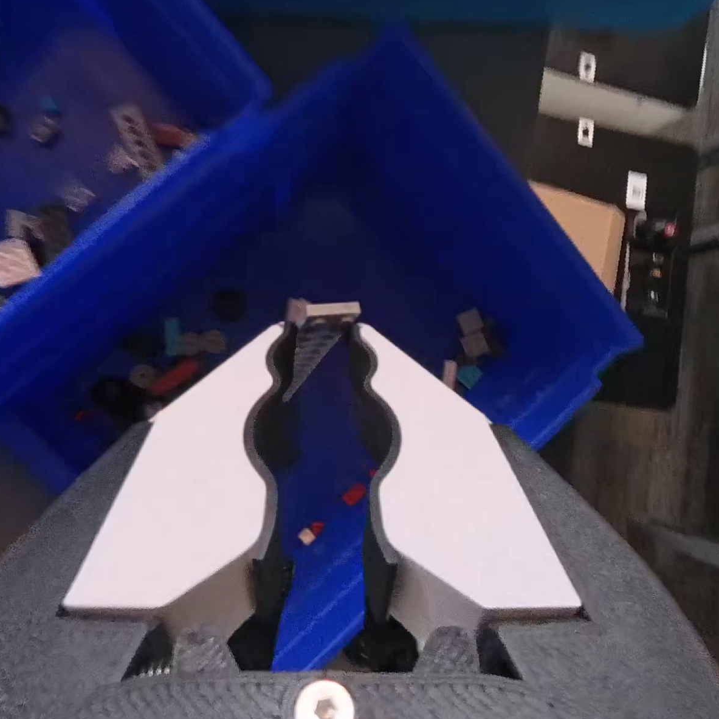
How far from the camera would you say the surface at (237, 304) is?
about 31.9 cm

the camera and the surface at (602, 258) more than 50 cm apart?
yep

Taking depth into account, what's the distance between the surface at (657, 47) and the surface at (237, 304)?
about 112.7 cm

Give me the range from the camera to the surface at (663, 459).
about 135.1 cm

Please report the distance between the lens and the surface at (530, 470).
about 8.8 cm

